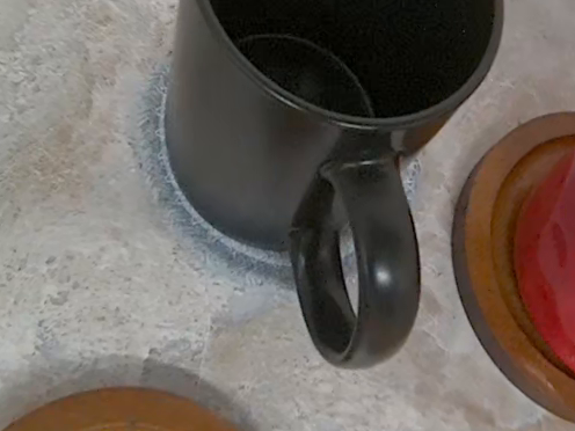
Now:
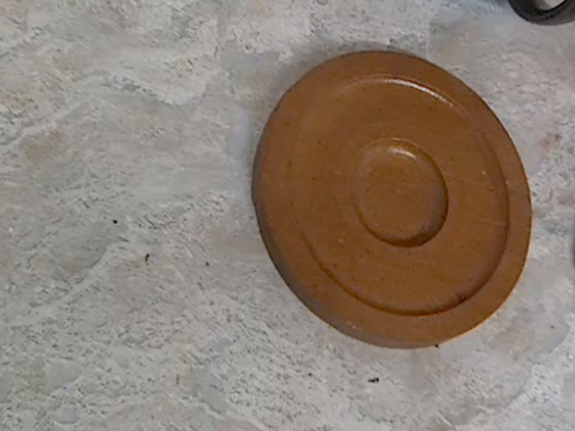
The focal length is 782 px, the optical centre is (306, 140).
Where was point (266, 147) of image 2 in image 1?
out of view
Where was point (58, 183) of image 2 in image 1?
out of view
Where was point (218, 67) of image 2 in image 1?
out of view
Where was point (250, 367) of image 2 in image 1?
out of view
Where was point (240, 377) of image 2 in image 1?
out of view
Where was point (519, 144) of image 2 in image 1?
out of view
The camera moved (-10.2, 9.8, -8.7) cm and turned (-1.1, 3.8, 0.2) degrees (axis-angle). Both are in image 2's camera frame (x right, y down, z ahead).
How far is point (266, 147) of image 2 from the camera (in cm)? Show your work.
Match in image 1: out of view, so can't triangulate
Depth by eye: about 28.9 cm
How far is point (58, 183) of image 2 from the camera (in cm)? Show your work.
Match in image 1: out of view, so can't triangulate
Depth by eye: about 27.5 cm
